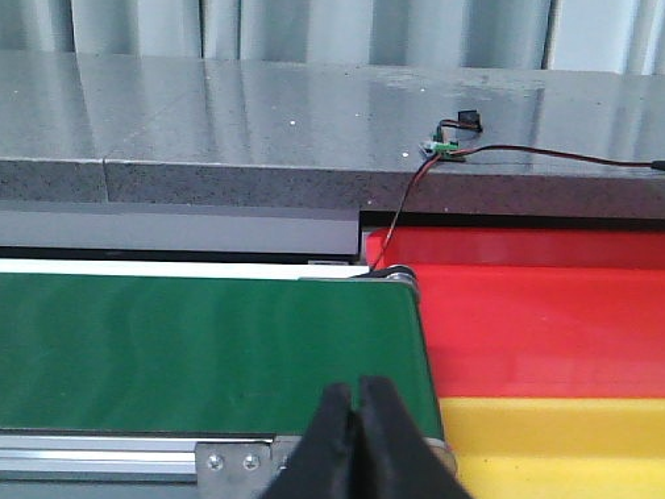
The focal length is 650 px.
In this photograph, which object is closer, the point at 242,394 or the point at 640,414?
the point at 242,394

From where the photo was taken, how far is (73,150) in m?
0.588

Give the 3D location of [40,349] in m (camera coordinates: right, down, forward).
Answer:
(-0.153, 0.052, 0.346)

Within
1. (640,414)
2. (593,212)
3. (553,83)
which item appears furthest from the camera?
(553,83)

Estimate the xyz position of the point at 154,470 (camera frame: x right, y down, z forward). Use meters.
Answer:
(-0.079, 0.099, 0.294)

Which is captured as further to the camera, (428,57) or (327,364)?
(428,57)

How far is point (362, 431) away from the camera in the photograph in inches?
3.66

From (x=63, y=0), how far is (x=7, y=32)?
133mm

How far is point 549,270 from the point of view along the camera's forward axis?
1.949ft

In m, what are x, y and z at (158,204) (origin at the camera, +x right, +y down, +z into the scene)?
(-0.154, -0.040, 0.582)

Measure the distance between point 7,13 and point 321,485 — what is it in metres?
1.368

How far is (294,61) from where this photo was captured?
1.251m

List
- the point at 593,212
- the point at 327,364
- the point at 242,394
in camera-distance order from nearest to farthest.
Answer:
the point at 242,394 < the point at 327,364 < the point at 593,212

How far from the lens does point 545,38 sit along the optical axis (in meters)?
1.184

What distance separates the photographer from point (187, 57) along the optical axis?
1136mm

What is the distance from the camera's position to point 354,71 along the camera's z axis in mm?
1059

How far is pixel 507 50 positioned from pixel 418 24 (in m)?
0.174

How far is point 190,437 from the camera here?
28.9 centimetres

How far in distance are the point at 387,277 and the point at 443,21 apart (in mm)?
902

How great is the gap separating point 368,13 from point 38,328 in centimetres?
98.7

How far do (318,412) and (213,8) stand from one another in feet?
3.891

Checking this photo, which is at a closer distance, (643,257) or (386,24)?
(643,257)

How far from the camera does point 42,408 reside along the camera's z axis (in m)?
0.303
